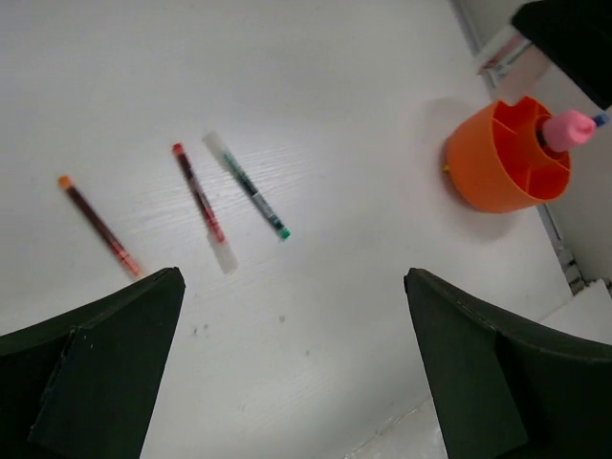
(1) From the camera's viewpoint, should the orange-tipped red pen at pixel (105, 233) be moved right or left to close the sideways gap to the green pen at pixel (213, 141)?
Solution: right
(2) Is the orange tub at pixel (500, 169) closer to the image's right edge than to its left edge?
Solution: yes
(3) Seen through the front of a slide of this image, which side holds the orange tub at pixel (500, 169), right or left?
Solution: right
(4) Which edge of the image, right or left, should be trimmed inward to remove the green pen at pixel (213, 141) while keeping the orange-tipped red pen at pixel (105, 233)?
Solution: right
